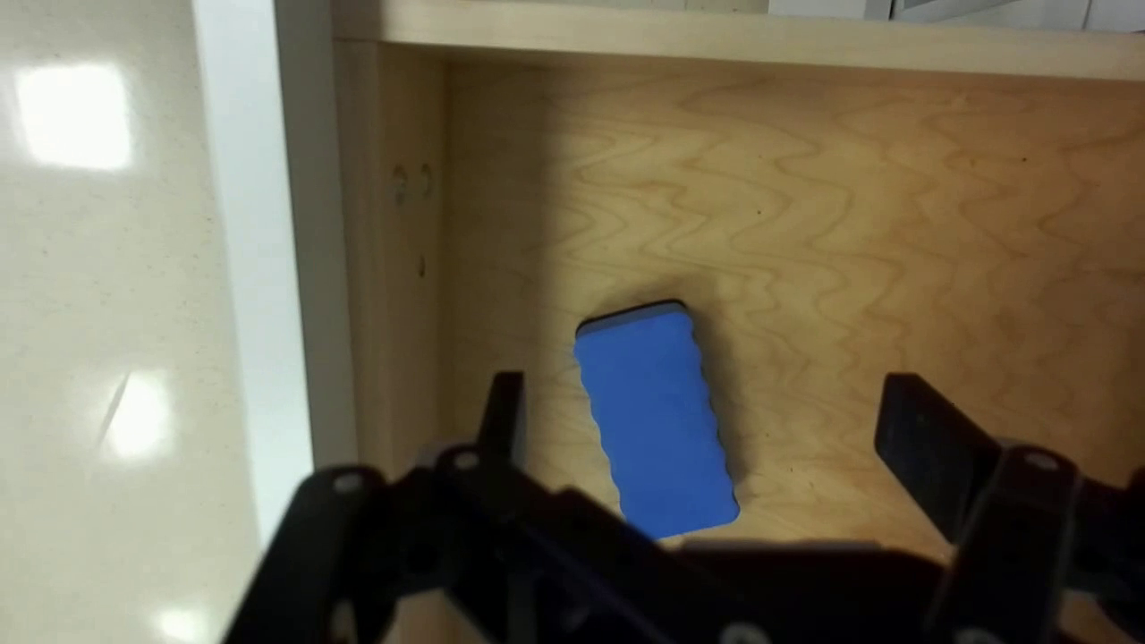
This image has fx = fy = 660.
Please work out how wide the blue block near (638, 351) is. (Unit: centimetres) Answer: 5.4 centimeters
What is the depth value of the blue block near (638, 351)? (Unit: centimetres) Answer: 30.4 centimeters
